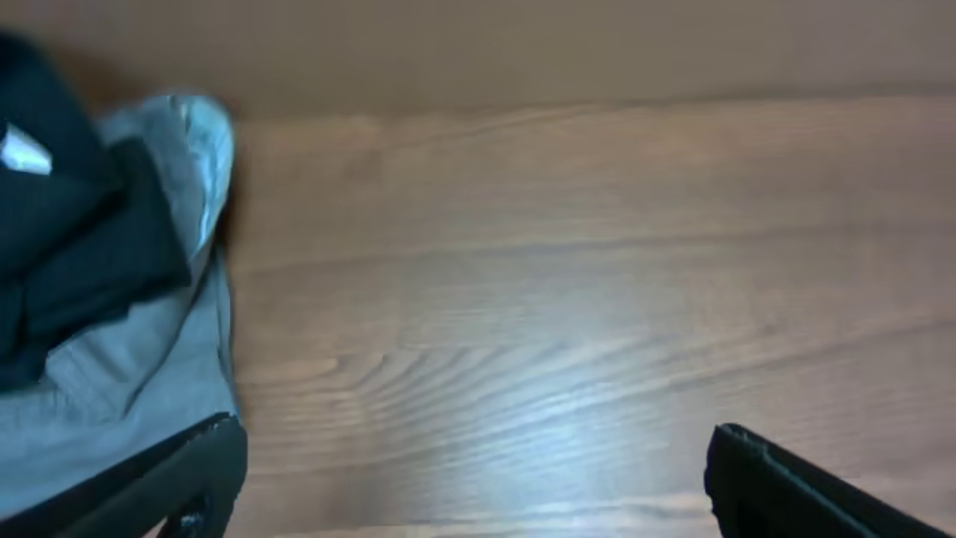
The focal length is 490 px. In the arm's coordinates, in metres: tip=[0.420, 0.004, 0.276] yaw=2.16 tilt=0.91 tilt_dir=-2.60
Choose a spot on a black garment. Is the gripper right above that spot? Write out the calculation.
Black garment: at (117, 266)
Spot straight below the gripper: (455, 489)
Gap right in the picture ≈ -0.216 m
Gap up in the picture ≈ 0.121 m
Picture right, in the arm's axes = (cos(yaw), sin(yaw)) = (cos(2.16), sin(2.16)) = (-0.556, 0.831)
Picture up, in the arm's axes = (-sin(yaw), cos(yaw)) = (-0.831, -0.556)
Move = gap right * picture right + gap up * picture up = -0.216 * (-0.556, 0.831) + 0.121 * (-0.831, -0.556) = (0.020, -0.247) m
Target = tip + move = (0.420, 0.004) + (0.020, -0.247) = (0.440, -0.243) m
Length of the move = sqrt(0.020^2 + (-0.247)^2) = 0.248 m
Lined up (within 0.02 m)? 0.248 >= 0.02, so no
